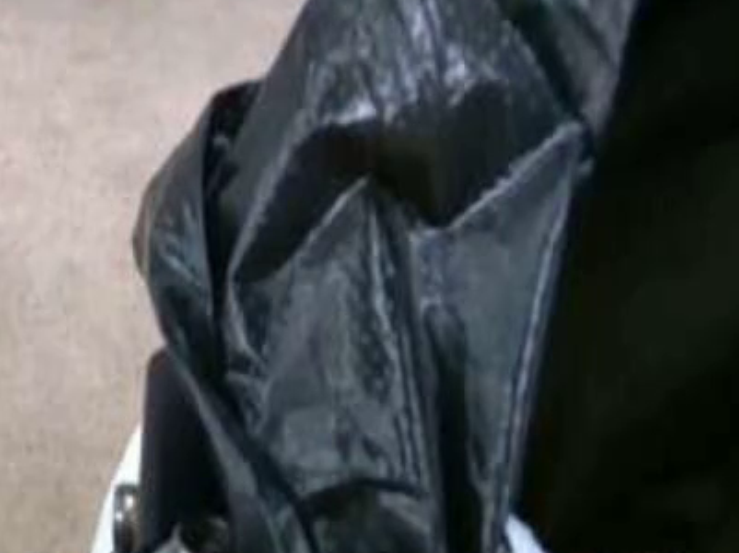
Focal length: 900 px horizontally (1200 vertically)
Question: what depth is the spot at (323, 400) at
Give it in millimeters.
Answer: 97 millimetres

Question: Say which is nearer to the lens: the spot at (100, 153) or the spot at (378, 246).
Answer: the spot at (378, 246)

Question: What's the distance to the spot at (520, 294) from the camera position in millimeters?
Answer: 101 millimetres

